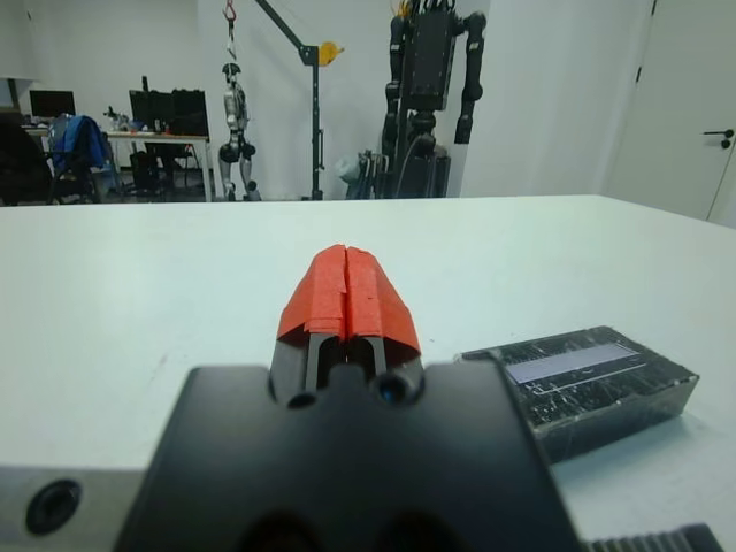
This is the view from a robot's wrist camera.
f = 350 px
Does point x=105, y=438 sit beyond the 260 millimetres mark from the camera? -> no
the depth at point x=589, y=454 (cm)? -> Depth: 15.6 centimetres.
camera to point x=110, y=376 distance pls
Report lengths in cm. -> Depth: 18.8 centimetres.
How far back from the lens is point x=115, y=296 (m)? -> Maybe 0.282 metres.
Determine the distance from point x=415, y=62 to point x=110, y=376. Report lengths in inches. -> I'd say 88.8 inches.
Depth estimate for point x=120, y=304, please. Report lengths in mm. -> Its depth is about 271 millimetres.
